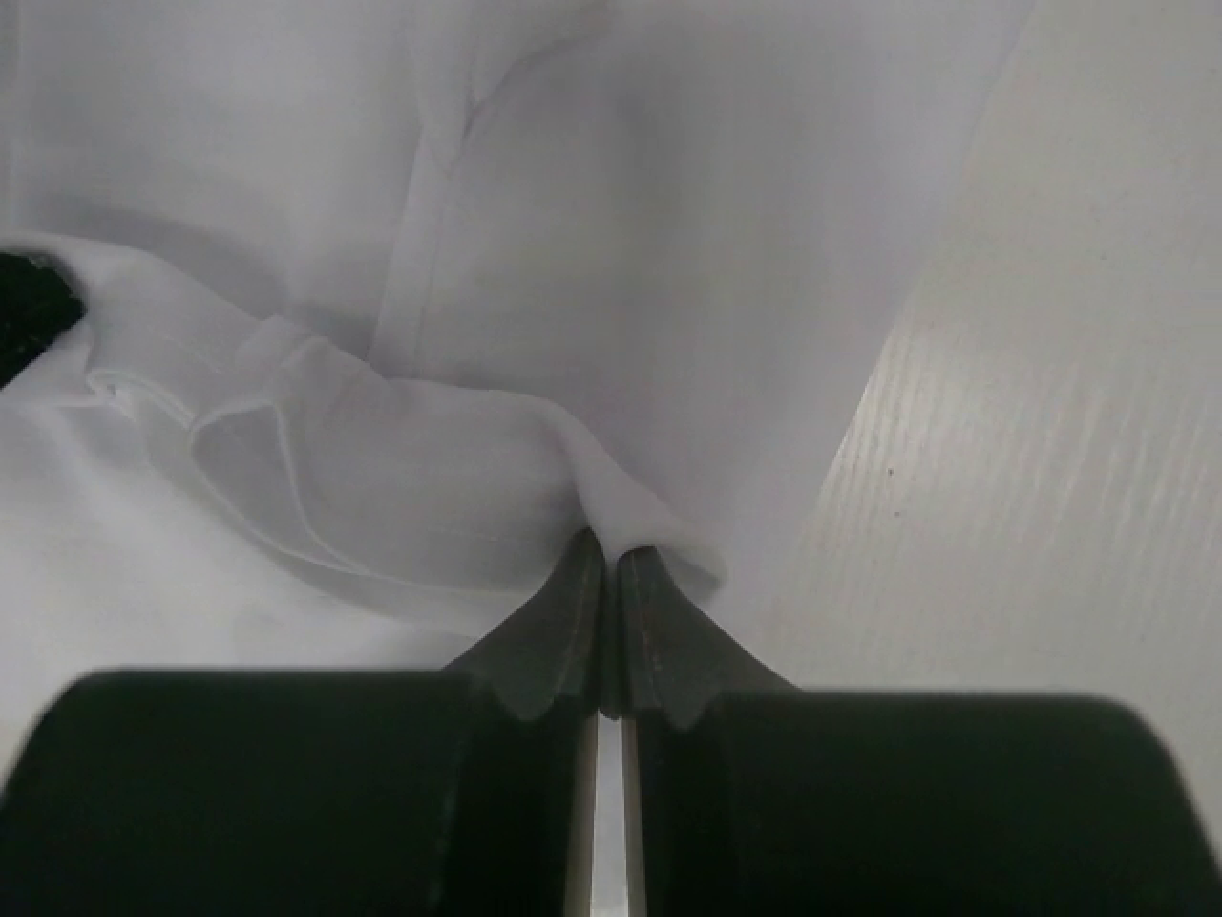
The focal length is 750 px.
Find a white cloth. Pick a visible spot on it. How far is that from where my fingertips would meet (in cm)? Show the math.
Where the fingertips would meet: pixel (620, 548), depth ≈ 14.9 cm
White cloth: pixel (455, 281), depth ≈ 17.5 cm
Ahead = object depth − fingertip depth = 17.5 − 14.9 = 2.6 cm
Right of the fingertips ≈ -3.9 cm
Down from the fingertips ≈ -5.9 cm
Distance = √(ahead² + right² + down²) = √(2.6² + (-3.9)² + (-5.9)²) = 7.5 cm
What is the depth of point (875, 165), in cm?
17.0
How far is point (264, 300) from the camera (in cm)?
17.5
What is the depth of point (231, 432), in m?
0.167
